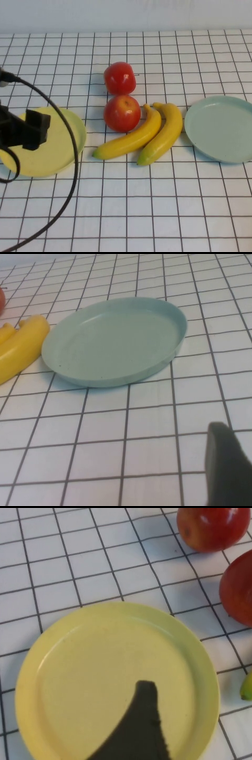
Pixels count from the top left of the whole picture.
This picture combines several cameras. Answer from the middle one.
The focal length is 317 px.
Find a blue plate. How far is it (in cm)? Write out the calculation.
Location: (115, 341)
Endpoints: (43, 357), (187, 327)
Apparent size = sqrt((187 - 43)^2 + (357 - 327)^2) = 147 px
Physical size: about 18.8 cm
Depth = focal length * physical size / apparent size = 317 * 18.8 / 147 = 40.5 cm
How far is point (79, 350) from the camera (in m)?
0.436
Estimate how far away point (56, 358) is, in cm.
42.4
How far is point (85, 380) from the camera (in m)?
0.360
